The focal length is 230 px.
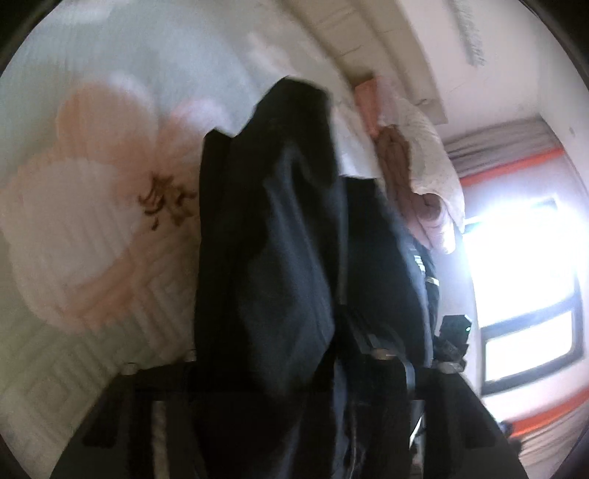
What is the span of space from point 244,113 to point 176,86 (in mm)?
77

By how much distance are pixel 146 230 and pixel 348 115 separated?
2.599 feet

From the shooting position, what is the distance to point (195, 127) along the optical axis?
142 millimetres

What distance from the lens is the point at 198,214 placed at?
133mm

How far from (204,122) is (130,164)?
0.08 m

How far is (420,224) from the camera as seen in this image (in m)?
0.79

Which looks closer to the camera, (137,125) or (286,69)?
(137,125)

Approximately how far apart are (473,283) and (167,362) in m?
2.12

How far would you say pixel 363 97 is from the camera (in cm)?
102.5

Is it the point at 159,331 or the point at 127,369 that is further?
the point at 159,331

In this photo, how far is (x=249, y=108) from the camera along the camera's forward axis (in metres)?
0.20

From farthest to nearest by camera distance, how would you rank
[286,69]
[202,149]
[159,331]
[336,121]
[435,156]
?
[435,156], [336,121], [286,69], [202,149], [159,331]

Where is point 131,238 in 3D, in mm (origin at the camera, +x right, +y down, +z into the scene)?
(-79, -6, 95)

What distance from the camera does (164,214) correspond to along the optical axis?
4.47 inches

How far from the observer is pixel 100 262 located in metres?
0.08

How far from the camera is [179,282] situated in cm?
11.3

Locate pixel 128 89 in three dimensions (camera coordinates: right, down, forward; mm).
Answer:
(-109, -110, 95)

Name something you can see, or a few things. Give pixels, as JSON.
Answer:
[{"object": "quilted bedspread", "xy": [73, 302]}, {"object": "bright window", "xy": [526, 276]}, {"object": "black garment", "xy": [265, 258]}, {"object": "headboard", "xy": [386, 55]}]
